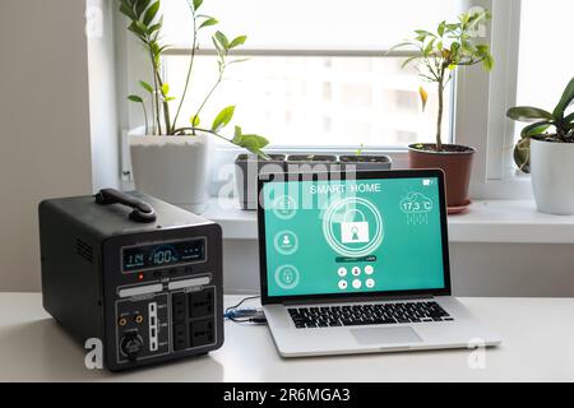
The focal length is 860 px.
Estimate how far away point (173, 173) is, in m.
2.121
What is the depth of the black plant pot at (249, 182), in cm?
219.9
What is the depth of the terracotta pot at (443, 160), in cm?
216.4
